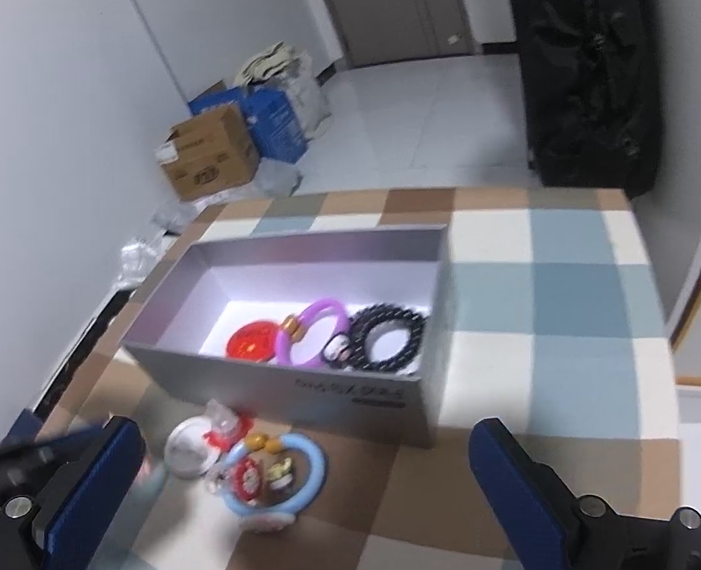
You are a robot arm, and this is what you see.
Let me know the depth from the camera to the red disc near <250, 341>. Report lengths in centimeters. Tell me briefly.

The depth is 26.1 cm.

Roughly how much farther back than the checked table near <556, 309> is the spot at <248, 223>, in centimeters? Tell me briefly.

I'd say 17.3 cm.

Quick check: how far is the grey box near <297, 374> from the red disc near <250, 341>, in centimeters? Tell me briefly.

Just about 10.6 cm.

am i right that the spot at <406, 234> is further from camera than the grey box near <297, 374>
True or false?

true

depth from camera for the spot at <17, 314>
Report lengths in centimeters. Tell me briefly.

Maybe 75.4 cm.

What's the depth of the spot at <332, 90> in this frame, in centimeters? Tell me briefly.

Estimated at 208.2 cm.

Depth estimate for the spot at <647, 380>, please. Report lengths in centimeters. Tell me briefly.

The camera is 16.8 cm from the spot at <647, 380>.

